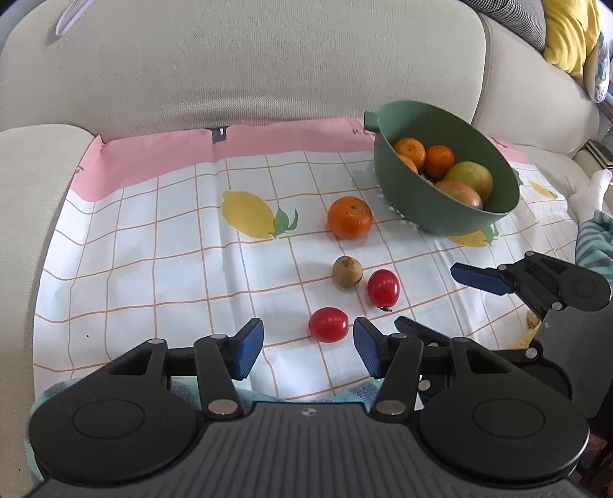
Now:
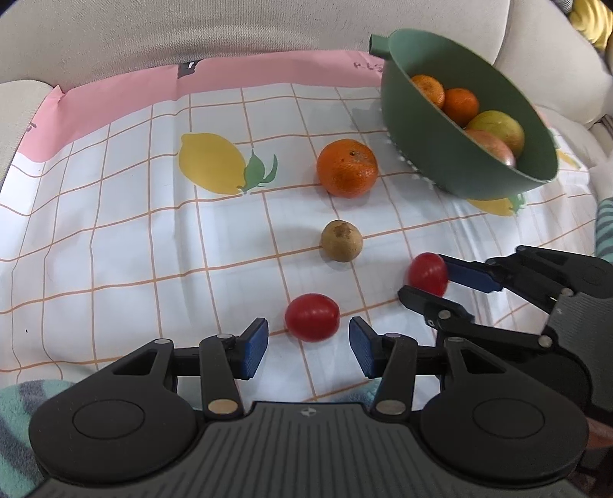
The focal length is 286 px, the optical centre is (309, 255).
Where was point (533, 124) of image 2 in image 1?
[499, 168]
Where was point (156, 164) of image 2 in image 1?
[204, 213]
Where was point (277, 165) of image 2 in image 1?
[298, 217]
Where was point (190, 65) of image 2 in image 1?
[221, 132]
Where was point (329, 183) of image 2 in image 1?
[337, 229]
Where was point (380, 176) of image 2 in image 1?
[375, 223]
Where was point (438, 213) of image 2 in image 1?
[421, 248]
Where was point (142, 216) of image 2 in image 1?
[196, 252]
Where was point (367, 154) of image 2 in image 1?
[364, 207]
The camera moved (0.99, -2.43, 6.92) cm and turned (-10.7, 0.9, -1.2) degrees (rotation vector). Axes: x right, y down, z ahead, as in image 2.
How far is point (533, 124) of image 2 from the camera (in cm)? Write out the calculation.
In image 1: (499, 168)
Lens distortion: too large to triangulate
Estimated depth ≈ 21.6 cm
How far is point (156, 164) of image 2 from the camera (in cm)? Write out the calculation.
In image 1: (204, 213)
Lens distortion: too large to triangulate
Estimated depth ≈ 19.4 cm
